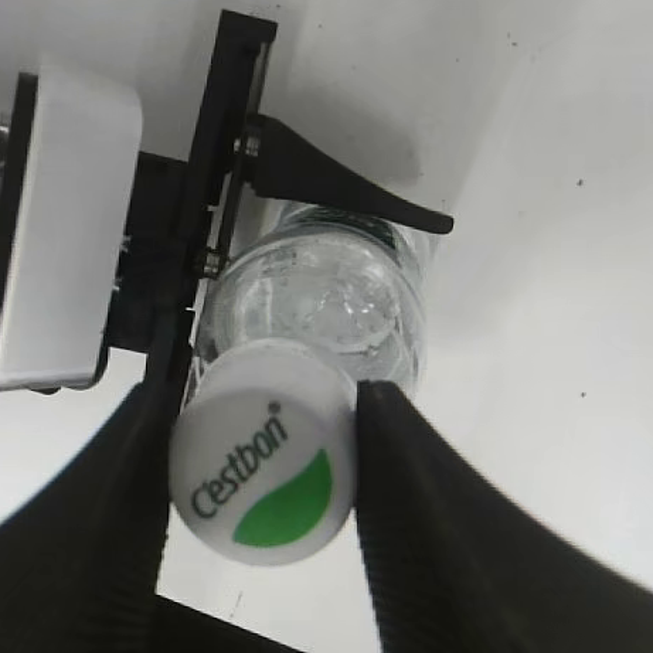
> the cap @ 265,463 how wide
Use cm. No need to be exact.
Approx. 3 cm.
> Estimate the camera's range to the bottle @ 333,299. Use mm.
Approx. 156 mm.
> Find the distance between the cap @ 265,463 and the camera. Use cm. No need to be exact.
Approx. 11 cm.
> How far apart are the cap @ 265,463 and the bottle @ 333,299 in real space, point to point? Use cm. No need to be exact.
Approx. 6 cm.
